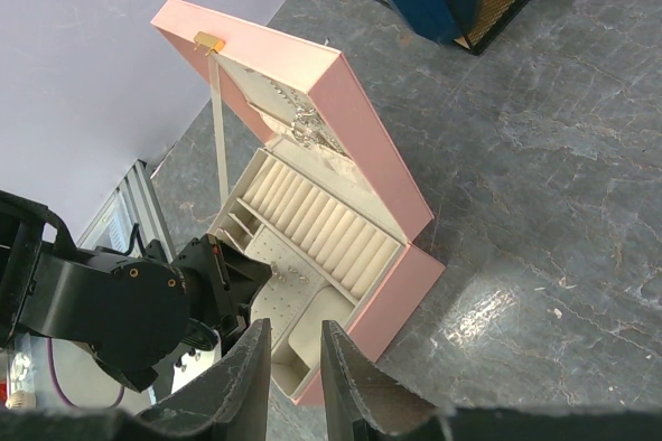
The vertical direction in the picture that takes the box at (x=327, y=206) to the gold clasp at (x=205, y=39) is up.
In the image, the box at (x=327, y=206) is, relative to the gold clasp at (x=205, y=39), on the right.
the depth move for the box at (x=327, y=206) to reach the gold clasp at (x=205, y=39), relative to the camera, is closer
